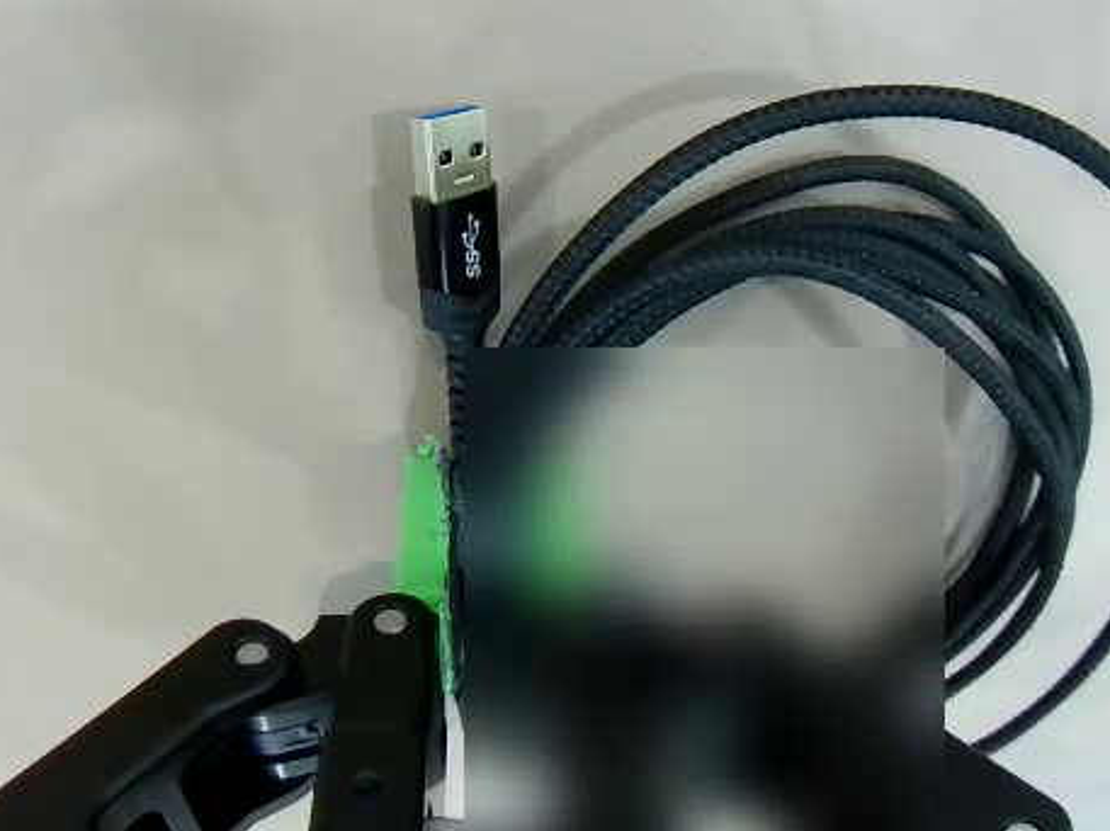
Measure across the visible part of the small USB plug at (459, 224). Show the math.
True size ≈ 1.3 cm
Edge pixels: (413, 227), (496, 223)
Apparent size = sqrt((496 - 413)^2 + (227 - 223)^2) = 83 px
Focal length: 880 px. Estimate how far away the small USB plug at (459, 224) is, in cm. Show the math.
Distance from the camera = focal length * true size / apparent size = 880 * 1.3 / 83 = 13.8 cm
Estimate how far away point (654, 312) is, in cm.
14.2
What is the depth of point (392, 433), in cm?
15.6
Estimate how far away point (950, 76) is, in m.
0.14
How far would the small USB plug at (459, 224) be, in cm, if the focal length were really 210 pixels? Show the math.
Distance from the camera = focal length * true size / apparent size = 210 * 1.3 / 83 = 3.3 cm
